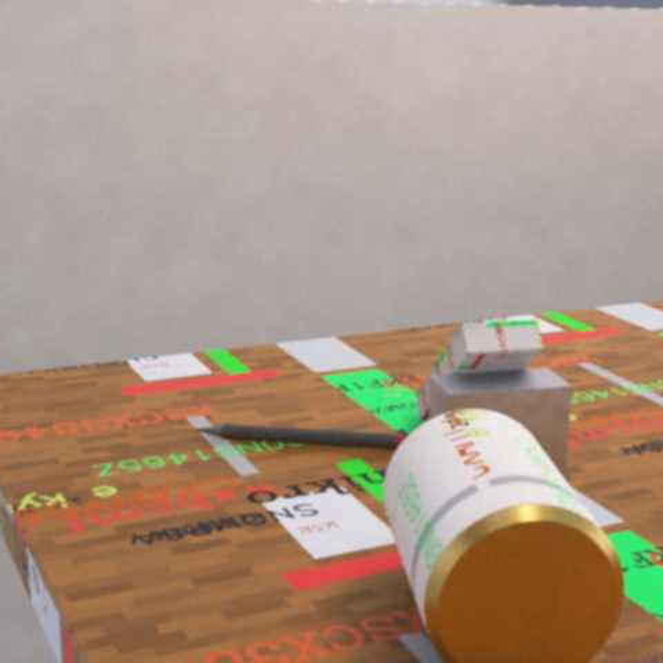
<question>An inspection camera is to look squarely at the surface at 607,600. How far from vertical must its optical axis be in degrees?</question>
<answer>90</answer>
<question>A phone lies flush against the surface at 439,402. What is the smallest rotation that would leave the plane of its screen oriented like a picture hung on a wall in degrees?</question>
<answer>0</answer>
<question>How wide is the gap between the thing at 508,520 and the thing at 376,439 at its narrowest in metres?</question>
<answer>0.134</answer>
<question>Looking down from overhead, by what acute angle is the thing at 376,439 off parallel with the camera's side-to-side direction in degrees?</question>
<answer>10</answer>
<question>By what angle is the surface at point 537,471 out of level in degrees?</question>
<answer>20</answer>
